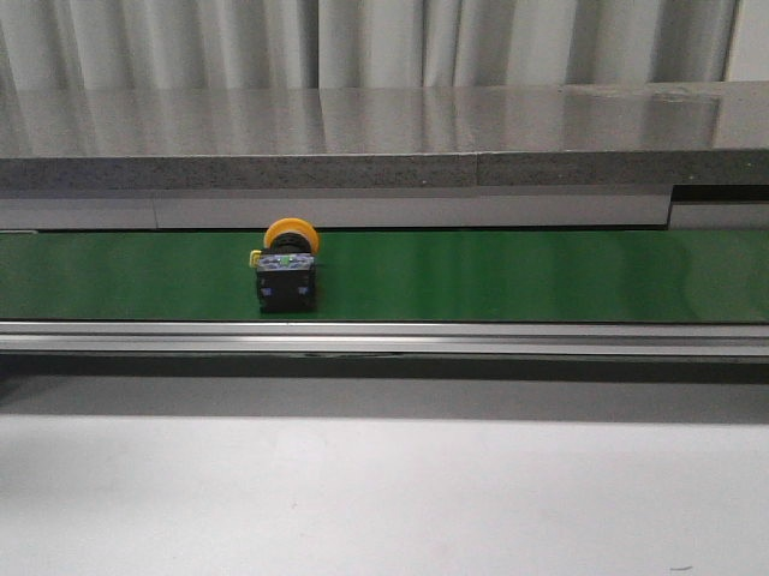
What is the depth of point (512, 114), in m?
1.277
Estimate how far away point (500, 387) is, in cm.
40.6
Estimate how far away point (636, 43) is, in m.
1.186
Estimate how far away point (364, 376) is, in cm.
42.1
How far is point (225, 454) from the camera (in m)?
0.349
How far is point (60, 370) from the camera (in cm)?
43.4
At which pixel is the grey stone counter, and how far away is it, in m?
(433, 157), 0.643 m
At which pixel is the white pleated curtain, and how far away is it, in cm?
(46, 45), 127.2 cm
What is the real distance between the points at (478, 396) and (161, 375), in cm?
22.7
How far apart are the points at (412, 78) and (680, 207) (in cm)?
69.3
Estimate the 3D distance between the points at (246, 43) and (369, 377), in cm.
104.4
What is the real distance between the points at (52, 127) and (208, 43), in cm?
39.1
